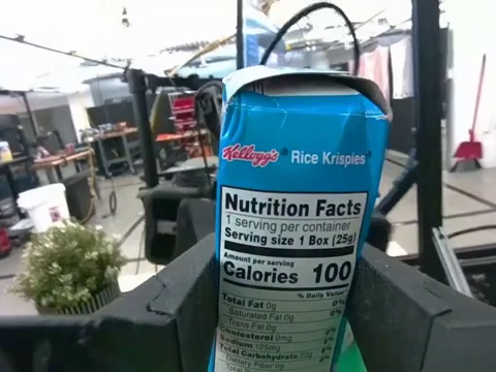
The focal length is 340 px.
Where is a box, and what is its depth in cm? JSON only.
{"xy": [231, 320], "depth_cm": 9.0}
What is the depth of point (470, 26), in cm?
365.1
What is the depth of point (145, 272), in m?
2.713
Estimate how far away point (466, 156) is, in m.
4.016
